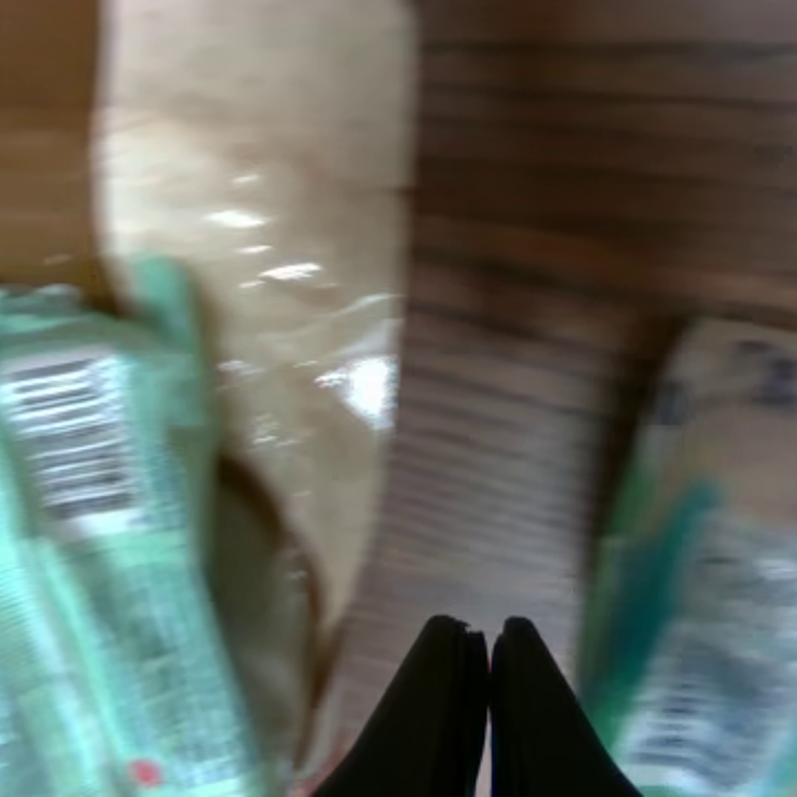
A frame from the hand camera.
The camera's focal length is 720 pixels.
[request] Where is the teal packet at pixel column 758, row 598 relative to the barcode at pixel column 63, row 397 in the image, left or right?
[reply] right
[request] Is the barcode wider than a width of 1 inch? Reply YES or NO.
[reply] NO.
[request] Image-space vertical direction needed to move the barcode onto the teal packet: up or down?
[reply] down
